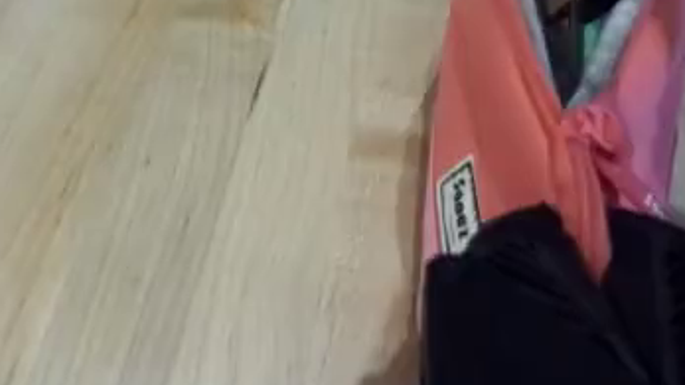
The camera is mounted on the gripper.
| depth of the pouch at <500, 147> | 8.3 in |
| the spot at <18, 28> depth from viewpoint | 12.9 in |
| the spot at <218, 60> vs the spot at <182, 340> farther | The spot at <218, 60> |
